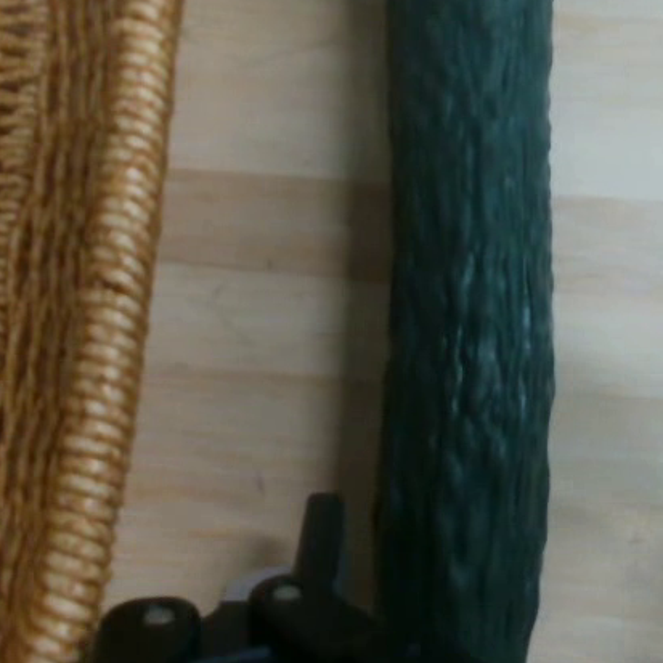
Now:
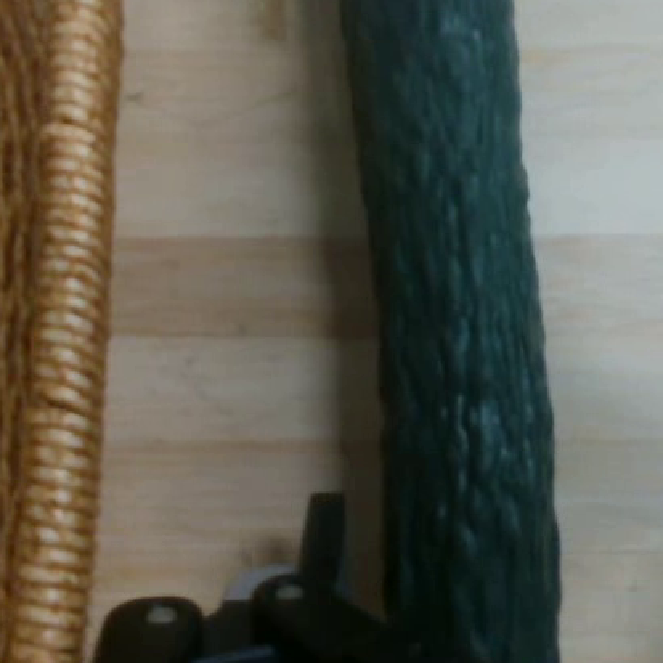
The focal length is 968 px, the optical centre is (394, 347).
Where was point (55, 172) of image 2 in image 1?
[124, 65]
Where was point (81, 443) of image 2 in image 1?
[131, 326]
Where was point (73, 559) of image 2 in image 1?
[117, 434]
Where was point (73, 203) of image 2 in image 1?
[139, 95]
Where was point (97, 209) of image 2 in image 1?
[161, 106]
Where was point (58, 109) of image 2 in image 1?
[130, 7]
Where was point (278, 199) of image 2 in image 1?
[314, 142]
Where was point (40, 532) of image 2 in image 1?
[88, 405]
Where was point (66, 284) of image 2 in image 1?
[127, 173]
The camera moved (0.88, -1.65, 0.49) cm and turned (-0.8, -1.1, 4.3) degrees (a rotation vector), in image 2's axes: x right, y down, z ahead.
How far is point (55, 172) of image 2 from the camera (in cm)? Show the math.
In image 1: (124, 65)
Lens distortion: small
Without the rotation = (124, 65) rotated by (0.8, 1.1, -4.3) degrees = (122, 72)
Shift in y = 72 − 172 = -100 px
Pixels from centre = 72 − 347 = -275 px
Depth = (focal length × move down − pixels from centre × move ahead) / shift = (968 × (-1.65) − (-275) × 0.49) / (-100) = (-1597.2 − (-134.75)) / (-100) = -1462.45 / (-100) = 14.6 cm
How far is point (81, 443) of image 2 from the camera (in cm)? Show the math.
In image 1: (131, 326)
Lens distortion: small
Without the rotation = (131, 326) rotated by (0.8, 1.1, -4.3) degrees = (149, 332)
Shift in y = 332 − 443 = -111 px
Pixels from centre = 332 − 347 = -15 px
Depth = (focal length × move down − pixels from centre × move ahead) / shift = (968 × (-1.65) − (-15) × 0.49) / (-111) = (-1597.2 − (-7.35)) / (-111) = -1589.85 / (-111) = 14.3 cm
